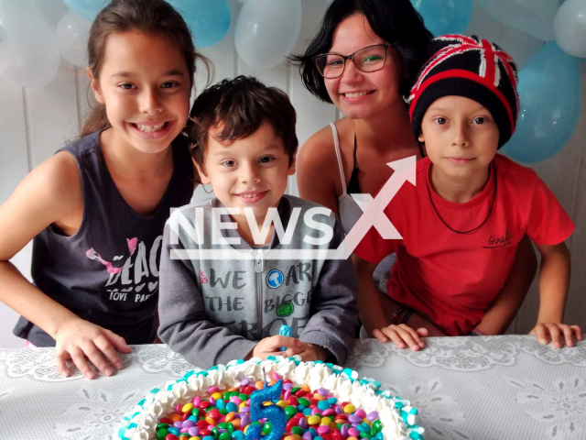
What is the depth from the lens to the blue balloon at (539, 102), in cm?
149.5
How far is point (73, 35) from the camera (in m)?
1.46
